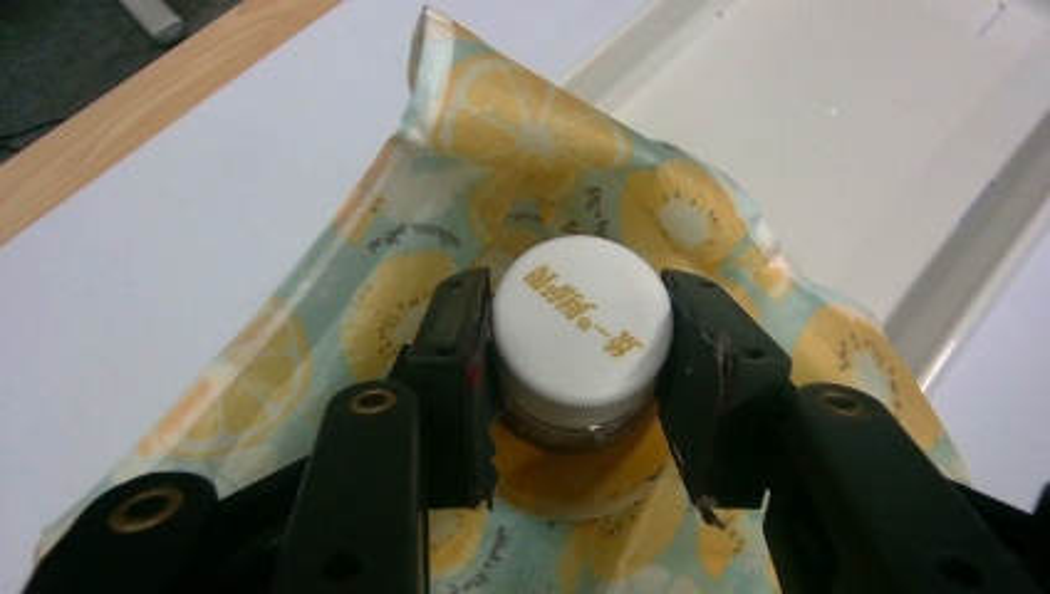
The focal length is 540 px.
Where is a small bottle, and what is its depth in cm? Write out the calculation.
Location: (580, 303)
Edges: (501, 378), (655, 378)
Apparent span = 655 - 501 = 154 px
True span ≈ 2.7 cm
Distance from the camera = focal length × true span / apparent span = 540 × 2.7 / 154 = 9.5 cm
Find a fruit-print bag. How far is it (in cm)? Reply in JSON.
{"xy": [508, 169], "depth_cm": 14.8}
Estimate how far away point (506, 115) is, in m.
0.13
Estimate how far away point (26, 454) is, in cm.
24.5
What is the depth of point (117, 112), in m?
0.34
